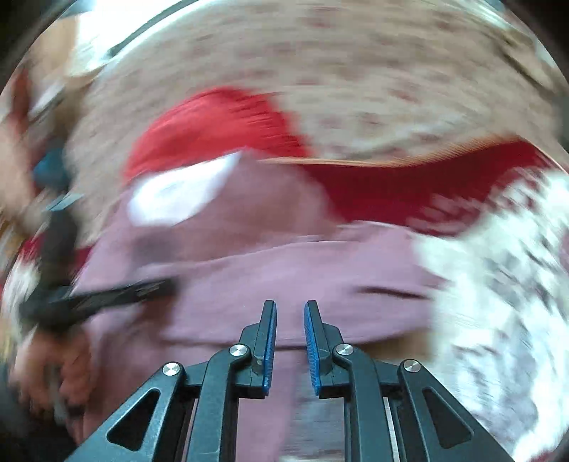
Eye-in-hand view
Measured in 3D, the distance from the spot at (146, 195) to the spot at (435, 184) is 427 millimetres.
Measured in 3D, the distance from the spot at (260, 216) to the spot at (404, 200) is 196 millimetres.
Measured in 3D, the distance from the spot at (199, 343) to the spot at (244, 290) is 64 millimetres.
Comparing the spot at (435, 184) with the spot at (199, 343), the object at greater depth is the spot at (435, 184).
